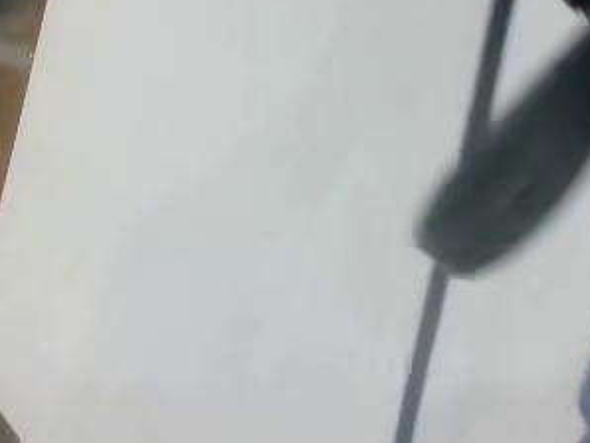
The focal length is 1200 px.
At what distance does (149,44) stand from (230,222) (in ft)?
0.437

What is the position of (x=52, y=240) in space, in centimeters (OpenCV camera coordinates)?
(-15.0, 1.2, 74.2)

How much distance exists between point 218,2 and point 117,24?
10.8 centimetres

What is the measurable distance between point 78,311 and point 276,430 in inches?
8.21

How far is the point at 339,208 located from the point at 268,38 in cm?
10.0

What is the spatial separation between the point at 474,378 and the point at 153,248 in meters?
0.248

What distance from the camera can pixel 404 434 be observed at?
46.9 cm

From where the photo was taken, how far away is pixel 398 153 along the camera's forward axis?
0.481 m

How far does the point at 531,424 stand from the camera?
16.36 inches

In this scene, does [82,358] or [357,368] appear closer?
[357,368]

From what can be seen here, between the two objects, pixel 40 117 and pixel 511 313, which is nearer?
pixel 511 313

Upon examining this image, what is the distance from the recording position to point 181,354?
608mm

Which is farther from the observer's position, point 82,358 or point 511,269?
point 82,358

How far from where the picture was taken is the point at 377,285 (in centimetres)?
48.7

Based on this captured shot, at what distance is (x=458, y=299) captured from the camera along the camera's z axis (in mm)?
449

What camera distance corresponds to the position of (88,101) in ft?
2.340

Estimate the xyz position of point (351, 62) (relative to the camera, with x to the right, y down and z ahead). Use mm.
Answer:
(24, -67, 509)

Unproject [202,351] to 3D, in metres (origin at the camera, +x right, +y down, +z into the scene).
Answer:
(-0.045, 0.064, 0.592)

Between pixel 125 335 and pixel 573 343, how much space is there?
31.6 centimetres

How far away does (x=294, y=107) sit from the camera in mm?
542

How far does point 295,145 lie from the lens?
539 millimetres
